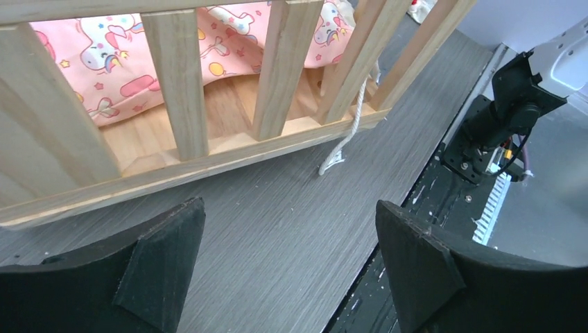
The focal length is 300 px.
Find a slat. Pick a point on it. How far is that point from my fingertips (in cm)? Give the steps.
Where the fingertips would meet: at (288, 204), depth ≈ 14.9 cm
Slat: at (295, 14), depth ≈ 17.1 cm
Ahead = object depth − fingertip depth = 17.1 − 14.9 = 2.2 cm
Right of the fingertips ≈ 0.3 cm
Down from the fingertips ≈ -10.6 cm
Distance = √(ahead² + right² + down²) = √(2.2² + 0.3² + (-10.6)²) = 10.8 cm
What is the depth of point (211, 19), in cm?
27.3
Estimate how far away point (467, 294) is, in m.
0.07
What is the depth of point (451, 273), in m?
0.08
